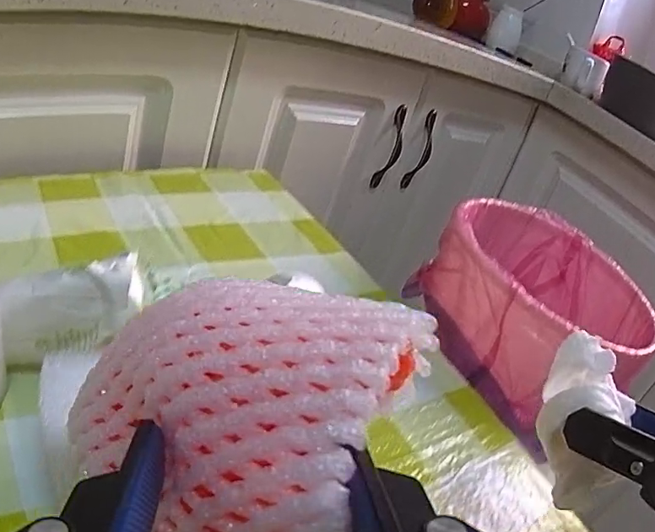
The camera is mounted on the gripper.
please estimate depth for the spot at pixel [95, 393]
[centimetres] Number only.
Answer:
12.7
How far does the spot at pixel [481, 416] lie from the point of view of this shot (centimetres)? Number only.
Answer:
36.2
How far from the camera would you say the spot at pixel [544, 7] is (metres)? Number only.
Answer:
1.014
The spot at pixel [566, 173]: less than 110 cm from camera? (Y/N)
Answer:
Y
